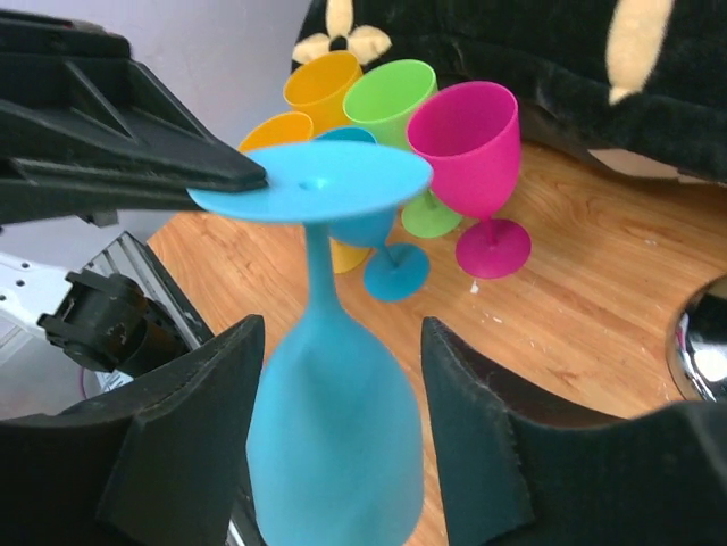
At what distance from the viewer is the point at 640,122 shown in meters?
0.309

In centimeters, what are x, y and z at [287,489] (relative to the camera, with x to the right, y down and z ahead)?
(-2.7, 8.2, 16.4)

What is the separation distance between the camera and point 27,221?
13.3 centimetres

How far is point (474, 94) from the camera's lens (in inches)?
13.81

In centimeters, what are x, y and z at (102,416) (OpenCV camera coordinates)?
(-4.0, 2.3, 6.8)

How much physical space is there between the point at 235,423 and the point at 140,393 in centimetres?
3.8

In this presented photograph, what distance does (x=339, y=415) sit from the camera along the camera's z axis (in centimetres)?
15.9

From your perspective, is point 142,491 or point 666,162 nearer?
point 142,491

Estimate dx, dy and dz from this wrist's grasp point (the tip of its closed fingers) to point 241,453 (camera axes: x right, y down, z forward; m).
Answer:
(-0.027, 0.031, -0.027)

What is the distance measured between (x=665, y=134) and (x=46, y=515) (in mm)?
364

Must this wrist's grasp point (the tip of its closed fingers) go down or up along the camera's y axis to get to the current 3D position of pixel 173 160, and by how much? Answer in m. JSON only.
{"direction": "up", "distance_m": 0.052}

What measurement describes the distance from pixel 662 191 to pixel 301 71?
38.1 cm

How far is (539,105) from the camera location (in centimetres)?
38.7

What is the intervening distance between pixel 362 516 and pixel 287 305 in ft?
1.163

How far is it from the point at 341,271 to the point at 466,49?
26.4 cm

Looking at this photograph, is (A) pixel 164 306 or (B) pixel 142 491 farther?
(A) pixel 164 306

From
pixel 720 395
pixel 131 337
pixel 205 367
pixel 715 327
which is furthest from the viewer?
pixel 131 337

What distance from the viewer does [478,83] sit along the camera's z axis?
344 mm

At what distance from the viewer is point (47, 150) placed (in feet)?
0.410

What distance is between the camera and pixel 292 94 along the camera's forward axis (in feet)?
1.517

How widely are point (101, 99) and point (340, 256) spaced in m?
0.382

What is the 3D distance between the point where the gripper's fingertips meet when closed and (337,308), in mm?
17

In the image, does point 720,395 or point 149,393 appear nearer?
point 149,393

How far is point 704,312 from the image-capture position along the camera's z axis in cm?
32.9

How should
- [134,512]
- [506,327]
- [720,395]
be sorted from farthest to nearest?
[506,327] → [720,395] → [134,512]

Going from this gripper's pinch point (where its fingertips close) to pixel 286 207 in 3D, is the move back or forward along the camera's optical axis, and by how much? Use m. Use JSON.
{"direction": "back", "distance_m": 0.028}

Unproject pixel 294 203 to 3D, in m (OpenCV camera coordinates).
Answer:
(-0.018, -0.019, 0.124)
